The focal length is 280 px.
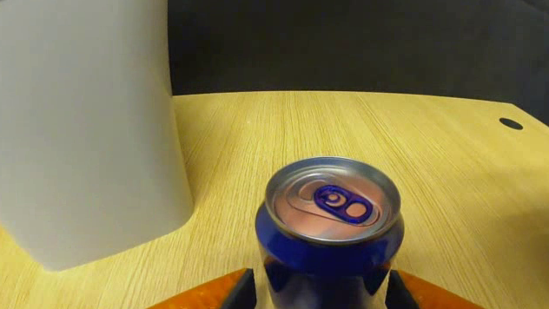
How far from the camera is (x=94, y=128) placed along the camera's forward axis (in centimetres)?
17.0

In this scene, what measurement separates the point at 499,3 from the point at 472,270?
0.56 m

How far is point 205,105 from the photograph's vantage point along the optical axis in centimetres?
49.0

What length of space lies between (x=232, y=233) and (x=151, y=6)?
0.734 ft

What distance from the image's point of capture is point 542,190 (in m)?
0.24

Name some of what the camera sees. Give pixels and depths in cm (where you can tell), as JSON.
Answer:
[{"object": "blue pop can", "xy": [330, 227]}, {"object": "wooden table", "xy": [530, 219], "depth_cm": 20.9}, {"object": "white garbage bin", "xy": [62, 106]}]

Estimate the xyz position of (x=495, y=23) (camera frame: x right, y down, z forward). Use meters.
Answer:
(0.423, -0.314, 0.364)

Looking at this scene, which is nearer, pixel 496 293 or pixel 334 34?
pixel 496 293

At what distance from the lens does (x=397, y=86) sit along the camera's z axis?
496 millimetres

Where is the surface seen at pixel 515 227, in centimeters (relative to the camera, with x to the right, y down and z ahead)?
(25.3, 9.0, 20.4)

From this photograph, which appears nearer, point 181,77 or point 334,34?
point 334,34

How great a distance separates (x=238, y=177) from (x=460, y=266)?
0.26m

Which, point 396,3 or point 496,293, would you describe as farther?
point 396,3

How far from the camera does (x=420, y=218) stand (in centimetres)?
24.0

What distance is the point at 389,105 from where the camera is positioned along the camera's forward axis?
1.543 ft

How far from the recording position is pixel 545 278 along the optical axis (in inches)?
5.51

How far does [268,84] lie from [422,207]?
1.216 feet

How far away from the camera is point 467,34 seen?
0.40m
